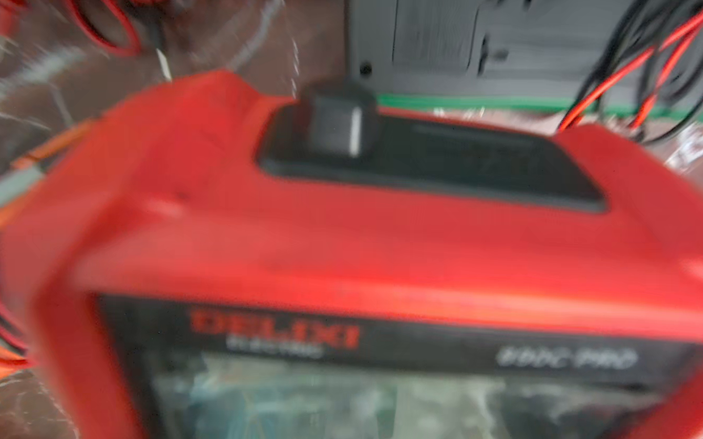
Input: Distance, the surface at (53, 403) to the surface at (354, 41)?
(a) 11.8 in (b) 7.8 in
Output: a
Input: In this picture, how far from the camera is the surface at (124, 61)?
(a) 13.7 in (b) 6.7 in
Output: b
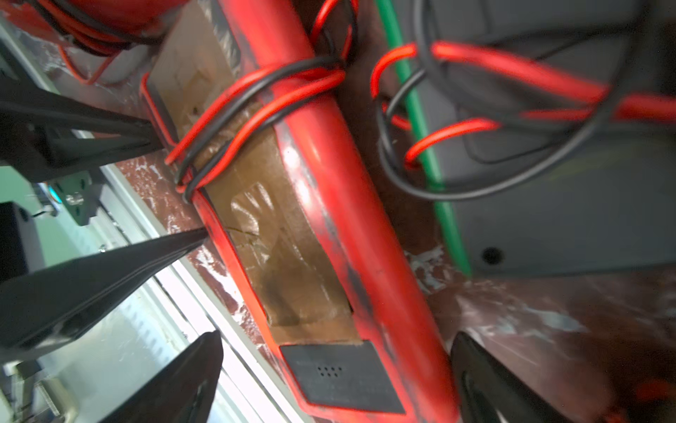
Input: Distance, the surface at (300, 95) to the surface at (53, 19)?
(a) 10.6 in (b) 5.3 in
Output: b
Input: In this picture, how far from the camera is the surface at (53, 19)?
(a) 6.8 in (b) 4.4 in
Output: b
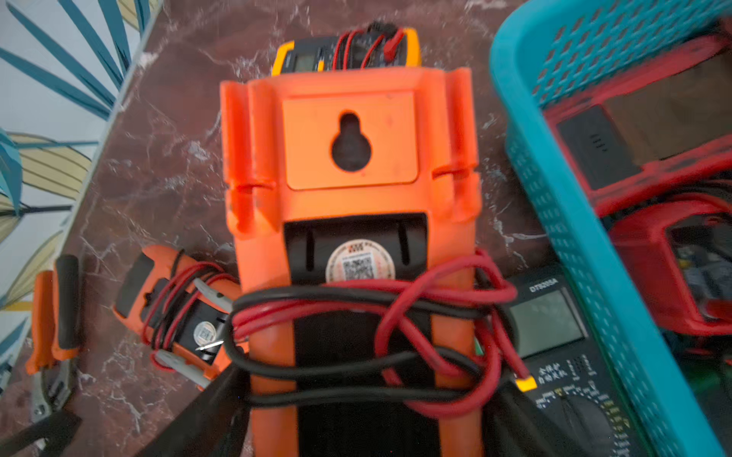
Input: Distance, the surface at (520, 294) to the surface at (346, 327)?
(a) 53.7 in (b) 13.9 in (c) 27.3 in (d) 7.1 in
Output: d
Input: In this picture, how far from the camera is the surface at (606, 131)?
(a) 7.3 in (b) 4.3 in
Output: a
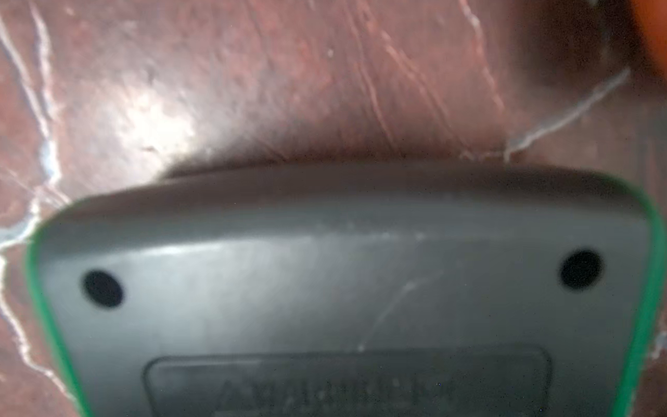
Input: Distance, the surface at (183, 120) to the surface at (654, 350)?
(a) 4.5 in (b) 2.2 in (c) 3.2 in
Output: a
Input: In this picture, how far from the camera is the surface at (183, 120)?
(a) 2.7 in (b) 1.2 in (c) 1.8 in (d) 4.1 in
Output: a
